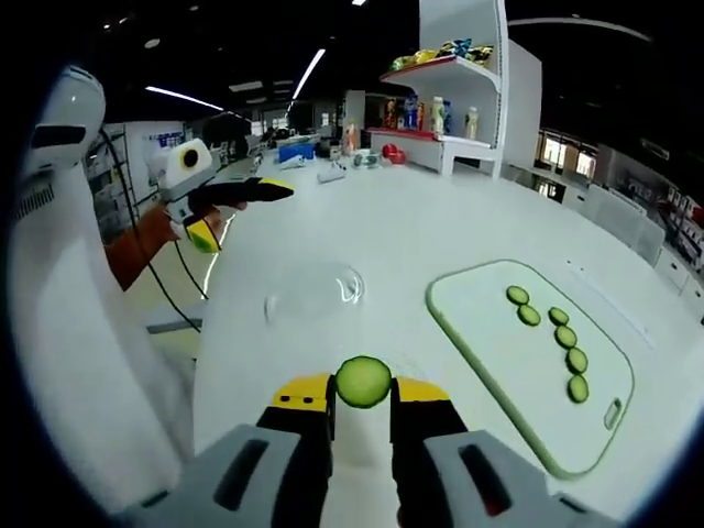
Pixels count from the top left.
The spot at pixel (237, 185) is 4.5 in above the table.
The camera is 6.8 in above the table.
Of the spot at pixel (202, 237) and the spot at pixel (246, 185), the spot at pixel (246, 185) is higher.
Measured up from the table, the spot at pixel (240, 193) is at 4.1 in.
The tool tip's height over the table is 2.2 in.
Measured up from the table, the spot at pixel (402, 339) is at 0.0 in.
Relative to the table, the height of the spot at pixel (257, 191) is 4.1 in.
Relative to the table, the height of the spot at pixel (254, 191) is 4.1 in.
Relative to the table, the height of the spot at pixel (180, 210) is 4.3 in.
